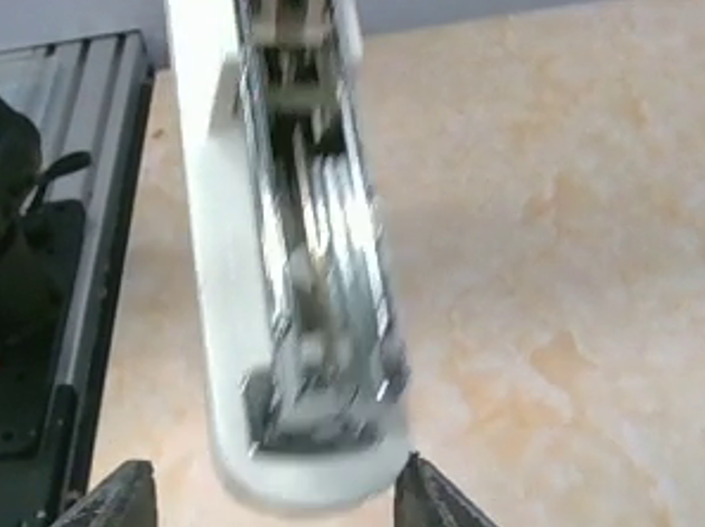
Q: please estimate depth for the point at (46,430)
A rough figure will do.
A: 48 centimeters
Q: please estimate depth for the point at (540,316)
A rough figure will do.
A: 50 centimeters
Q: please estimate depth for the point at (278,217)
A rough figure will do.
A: 13 centimeters
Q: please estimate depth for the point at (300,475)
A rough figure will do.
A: 13 centimeters
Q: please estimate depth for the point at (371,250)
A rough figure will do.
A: 13 centimeters
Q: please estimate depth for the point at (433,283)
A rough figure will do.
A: 53 centimeters
